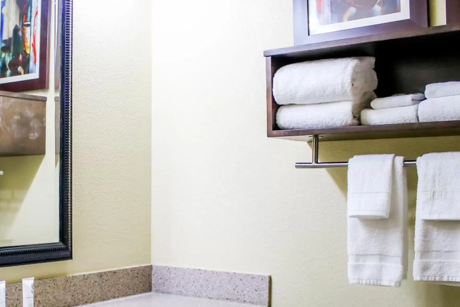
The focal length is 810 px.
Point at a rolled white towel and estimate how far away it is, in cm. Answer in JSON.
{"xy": [324, 80], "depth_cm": 221.5}
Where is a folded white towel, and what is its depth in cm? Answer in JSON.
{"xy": [450, 241], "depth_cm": 204.4}
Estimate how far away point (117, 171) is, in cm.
281.5
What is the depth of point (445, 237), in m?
2.05
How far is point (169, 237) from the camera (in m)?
2.90
